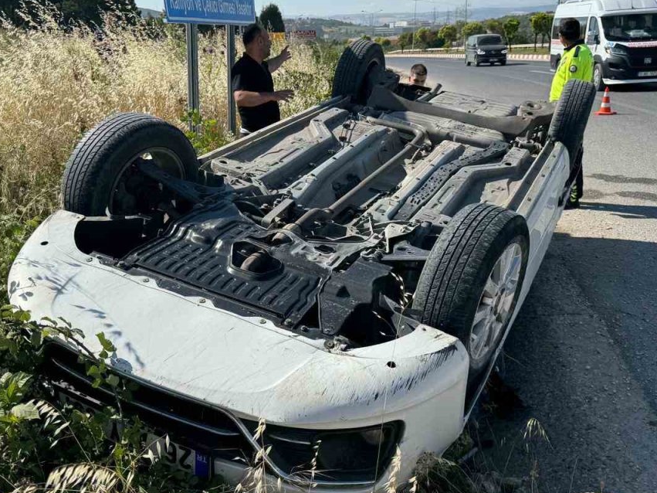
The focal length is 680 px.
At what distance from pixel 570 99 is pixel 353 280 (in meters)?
2.92

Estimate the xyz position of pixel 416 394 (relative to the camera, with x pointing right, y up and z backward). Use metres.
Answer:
(0.29, -0.49, -2.26)

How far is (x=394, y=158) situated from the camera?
4.69 m

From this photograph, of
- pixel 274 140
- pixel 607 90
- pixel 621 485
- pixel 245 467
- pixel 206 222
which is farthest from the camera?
pixel 607 90

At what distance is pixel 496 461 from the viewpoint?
288 centimetres

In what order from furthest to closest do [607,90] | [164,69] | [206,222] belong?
1. [607,90]
2. [164,69]
3. [206,222]

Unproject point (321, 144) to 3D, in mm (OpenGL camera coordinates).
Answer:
(-49, 709, -4763)

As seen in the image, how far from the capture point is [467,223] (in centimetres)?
282

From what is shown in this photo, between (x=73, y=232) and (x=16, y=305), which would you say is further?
(x=73, y=232)

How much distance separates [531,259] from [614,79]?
48.1 ft

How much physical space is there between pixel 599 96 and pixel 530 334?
43.0ft

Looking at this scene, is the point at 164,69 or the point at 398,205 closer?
the point at 398,205

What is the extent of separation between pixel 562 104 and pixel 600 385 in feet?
7.46

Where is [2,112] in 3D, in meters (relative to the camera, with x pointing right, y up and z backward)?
(-2.62, 1.07, -5.47)

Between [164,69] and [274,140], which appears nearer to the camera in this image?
[274,140]

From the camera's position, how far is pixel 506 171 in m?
4.42

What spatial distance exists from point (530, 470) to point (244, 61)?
4177mm

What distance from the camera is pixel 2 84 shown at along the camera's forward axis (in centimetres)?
591

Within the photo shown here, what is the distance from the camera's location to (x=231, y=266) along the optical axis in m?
3.00

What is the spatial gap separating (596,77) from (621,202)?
1092cm

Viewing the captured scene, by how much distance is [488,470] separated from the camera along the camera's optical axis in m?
2.78

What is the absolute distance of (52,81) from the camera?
20.8 feet

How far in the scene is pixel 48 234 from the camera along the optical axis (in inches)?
122
